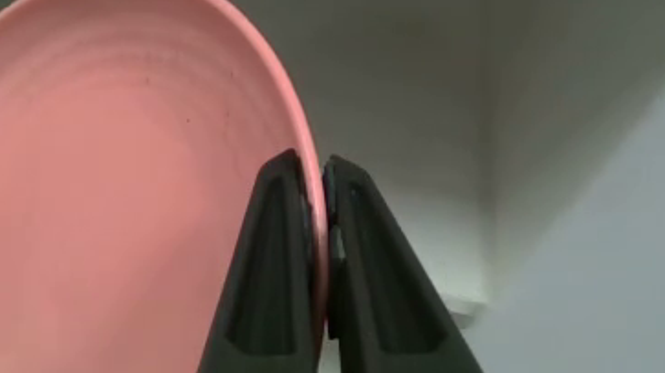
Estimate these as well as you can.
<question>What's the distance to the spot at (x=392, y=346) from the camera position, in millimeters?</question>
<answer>80 millimeters</answer>
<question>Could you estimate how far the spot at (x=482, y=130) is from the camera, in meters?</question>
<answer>0.453 meters</answer>
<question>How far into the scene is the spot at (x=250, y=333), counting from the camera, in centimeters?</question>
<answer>7.9 centimeters</answer>
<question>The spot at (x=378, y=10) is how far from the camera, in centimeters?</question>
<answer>53.1 centimeters</answer>
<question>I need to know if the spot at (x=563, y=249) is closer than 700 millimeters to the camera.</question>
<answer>yes</answer>
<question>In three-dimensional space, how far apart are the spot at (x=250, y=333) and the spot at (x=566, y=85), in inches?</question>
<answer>11.1 inches</answer>
